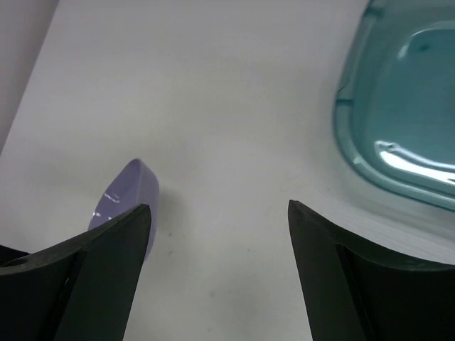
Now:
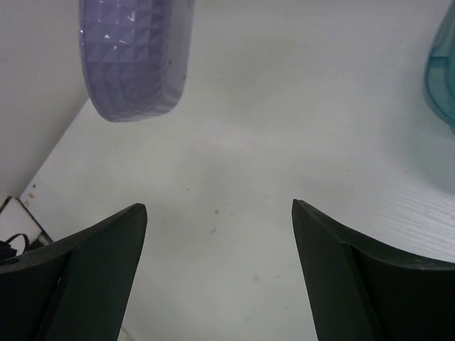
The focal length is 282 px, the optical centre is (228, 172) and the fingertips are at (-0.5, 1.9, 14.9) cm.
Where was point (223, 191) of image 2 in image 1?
[175, 212]
